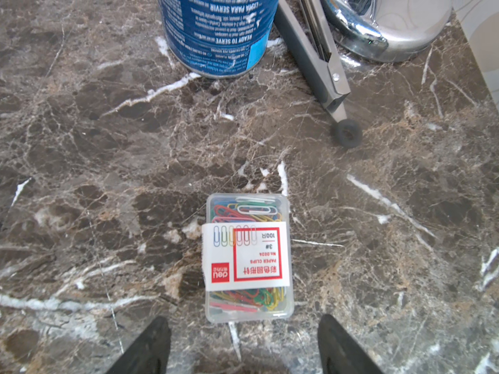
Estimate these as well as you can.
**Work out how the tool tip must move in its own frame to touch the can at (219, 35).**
Left: 1.7 centimetres; up: 11.1 centimetres; forward: 10.7 centimetres.

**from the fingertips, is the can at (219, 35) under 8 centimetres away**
No.

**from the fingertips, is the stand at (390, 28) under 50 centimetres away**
Yes.

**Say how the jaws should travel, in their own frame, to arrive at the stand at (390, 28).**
Right: 12.3 centimetres; up: 12.5 centimetres; forward: 17.2 centimetres.

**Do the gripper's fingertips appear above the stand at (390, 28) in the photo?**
No.

